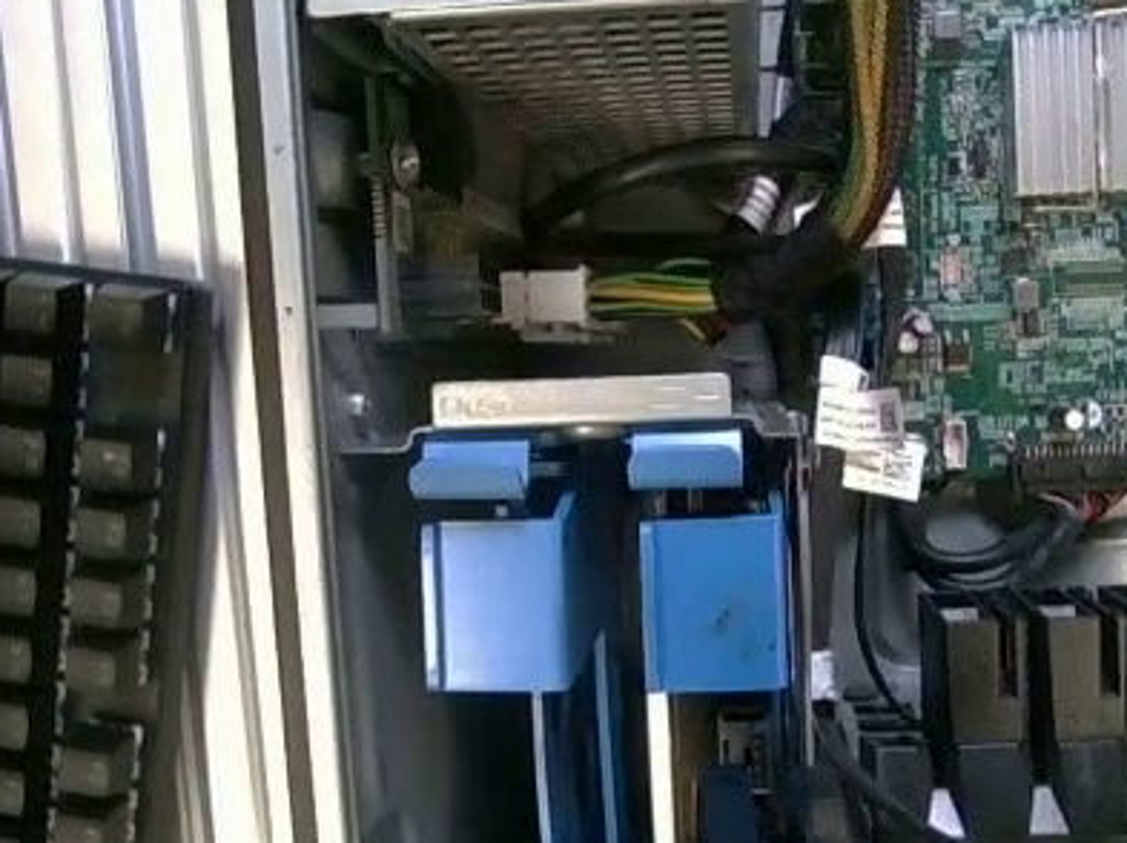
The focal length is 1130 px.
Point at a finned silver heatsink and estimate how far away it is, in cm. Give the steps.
Pixel: (1102, 121)
Edges: (1095, 17), (1105, 191)
Apparent size = sqrt((1105 - 1095)^2 + (191 - 17)^2) = 174 px
True size: about 4.4 cm
Distance = focal length * true size / apparent size = 1130 * 4.4 / 174 = 28.6 cm
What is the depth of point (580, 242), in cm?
24.4
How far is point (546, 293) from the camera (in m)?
0.220
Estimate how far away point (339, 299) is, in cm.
16.7
